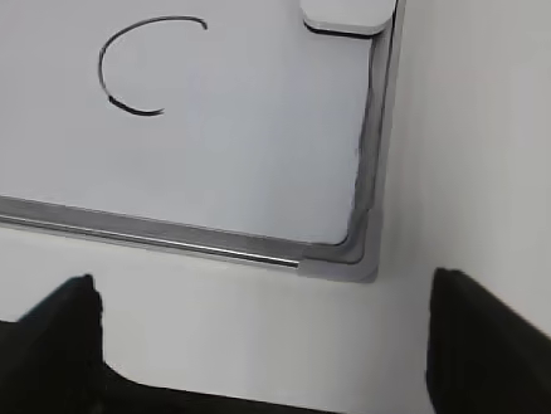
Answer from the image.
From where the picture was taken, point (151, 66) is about 41.3 centimeters away.
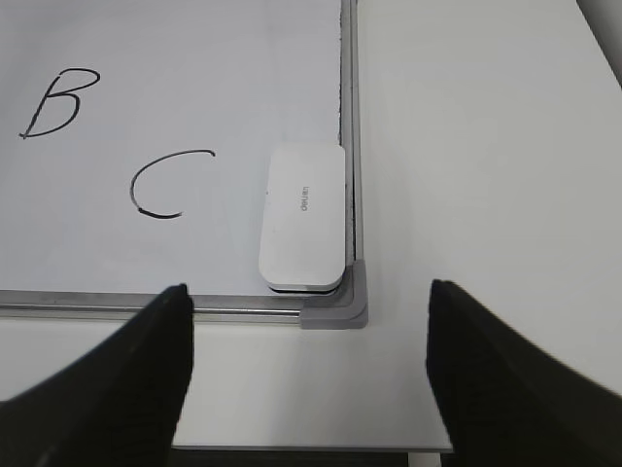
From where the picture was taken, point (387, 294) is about 35.5 centimeters away.
